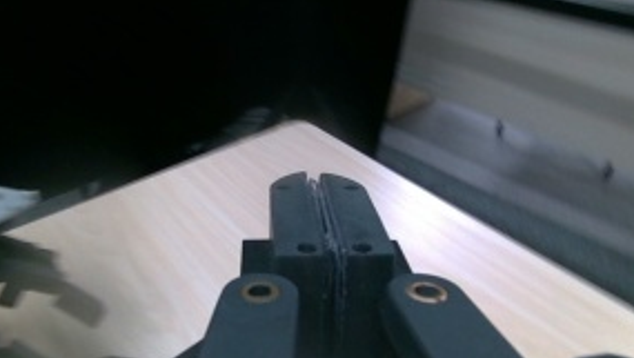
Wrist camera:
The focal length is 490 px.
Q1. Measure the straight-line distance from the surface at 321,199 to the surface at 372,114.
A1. 140.7 cm.

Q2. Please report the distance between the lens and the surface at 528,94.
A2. 150.4 cm.

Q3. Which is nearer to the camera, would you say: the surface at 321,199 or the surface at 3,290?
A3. The surface at 321,199.

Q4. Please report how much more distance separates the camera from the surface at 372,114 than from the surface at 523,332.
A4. 105.1 cm.

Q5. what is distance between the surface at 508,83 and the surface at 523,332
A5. 124.0 cm.

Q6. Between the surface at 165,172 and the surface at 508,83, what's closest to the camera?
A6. The surface at 165,172.

